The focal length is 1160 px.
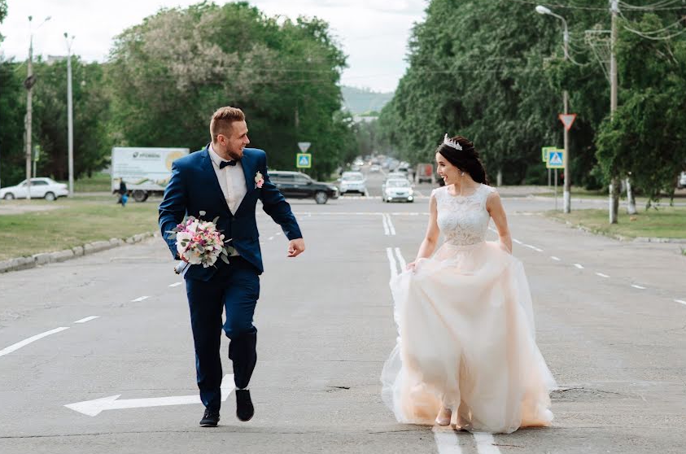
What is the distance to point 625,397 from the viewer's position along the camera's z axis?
822 centimetres

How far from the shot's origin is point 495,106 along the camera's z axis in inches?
2774

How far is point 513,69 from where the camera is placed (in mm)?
65209

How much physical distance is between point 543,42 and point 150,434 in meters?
60.3

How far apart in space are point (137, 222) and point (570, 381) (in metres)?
32.5

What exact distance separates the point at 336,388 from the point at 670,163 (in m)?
29.8

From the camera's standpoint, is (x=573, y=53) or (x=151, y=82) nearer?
(x=573, y=53)

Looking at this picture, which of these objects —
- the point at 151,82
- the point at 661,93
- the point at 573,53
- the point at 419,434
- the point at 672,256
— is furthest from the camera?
the point at 151,82

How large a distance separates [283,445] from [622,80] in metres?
33.2

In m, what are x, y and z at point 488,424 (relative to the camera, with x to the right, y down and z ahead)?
(0.86, 1.17, 6.85)

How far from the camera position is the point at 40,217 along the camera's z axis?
39.5 m

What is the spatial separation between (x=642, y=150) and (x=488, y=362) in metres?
30.8

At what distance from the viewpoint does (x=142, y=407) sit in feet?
25.7

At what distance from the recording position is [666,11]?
62238 mm

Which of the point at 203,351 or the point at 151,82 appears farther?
the point at 151,82

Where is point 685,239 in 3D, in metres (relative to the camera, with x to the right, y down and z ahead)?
(9.03, 0.33, 30.59)

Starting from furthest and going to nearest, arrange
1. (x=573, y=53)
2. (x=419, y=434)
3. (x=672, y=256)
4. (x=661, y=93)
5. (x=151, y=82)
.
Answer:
(x=151, y=82) > (x=573, y=53) > (x=661, y=93) > (x=672, y=256) > (x=419, y=434)

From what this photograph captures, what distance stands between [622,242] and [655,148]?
612 cm

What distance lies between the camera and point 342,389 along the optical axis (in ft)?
28.3

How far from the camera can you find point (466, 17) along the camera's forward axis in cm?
7154

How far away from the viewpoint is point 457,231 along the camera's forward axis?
727 centimetres

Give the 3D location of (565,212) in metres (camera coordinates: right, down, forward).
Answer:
(9.01, -0.58, 46.92)

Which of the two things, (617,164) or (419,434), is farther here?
(617,164)
